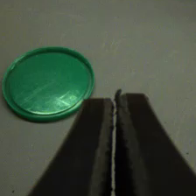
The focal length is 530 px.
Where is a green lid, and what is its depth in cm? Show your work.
Pixel: (47, 84)
Edges: (2, 84), (94, 84)
Apparent span = 94 − 2 = 92 px
Actual span ≈ 7.3 cm
Distance = focal length × actual span ÷ apparent span = 530 × 7.3 ÷ 92 = 42.1 cm
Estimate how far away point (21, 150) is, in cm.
38.1
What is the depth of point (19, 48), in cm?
46.4
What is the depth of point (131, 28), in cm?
49.5
